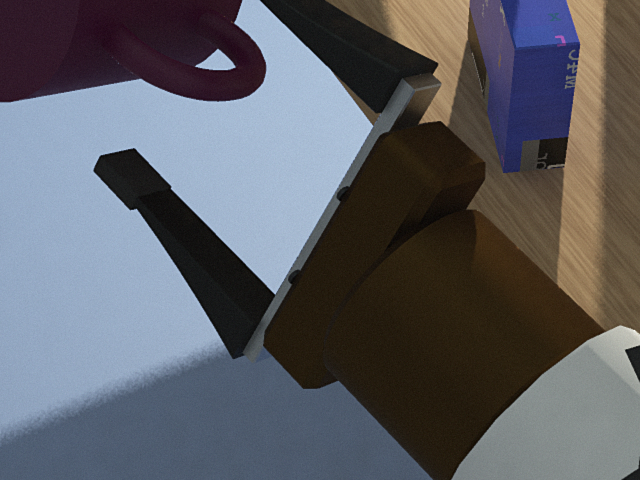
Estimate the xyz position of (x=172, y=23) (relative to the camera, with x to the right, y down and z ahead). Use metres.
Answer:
(-0.048, -0.070, 0.611)

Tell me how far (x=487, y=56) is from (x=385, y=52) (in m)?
0.314

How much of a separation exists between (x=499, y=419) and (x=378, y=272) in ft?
0.185

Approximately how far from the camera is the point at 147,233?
174.0 centimetres

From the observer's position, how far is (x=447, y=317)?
524 mm

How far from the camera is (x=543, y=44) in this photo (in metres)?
0.791

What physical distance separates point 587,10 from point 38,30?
40.0 centimetres

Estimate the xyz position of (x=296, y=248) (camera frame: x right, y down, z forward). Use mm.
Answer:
(-21, 8, 1726)

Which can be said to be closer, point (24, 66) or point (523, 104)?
point (24, 66)

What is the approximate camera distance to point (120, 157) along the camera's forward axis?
0.626m

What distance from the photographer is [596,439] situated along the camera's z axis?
1.635 feet

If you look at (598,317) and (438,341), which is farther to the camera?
(598,317)

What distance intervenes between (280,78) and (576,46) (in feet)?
3.595

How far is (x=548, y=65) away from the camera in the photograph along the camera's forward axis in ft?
2.620

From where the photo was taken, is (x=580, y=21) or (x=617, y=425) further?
(x=580, y=21)

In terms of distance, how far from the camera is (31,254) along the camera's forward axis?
1.723 meters

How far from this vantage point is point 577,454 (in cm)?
49.8
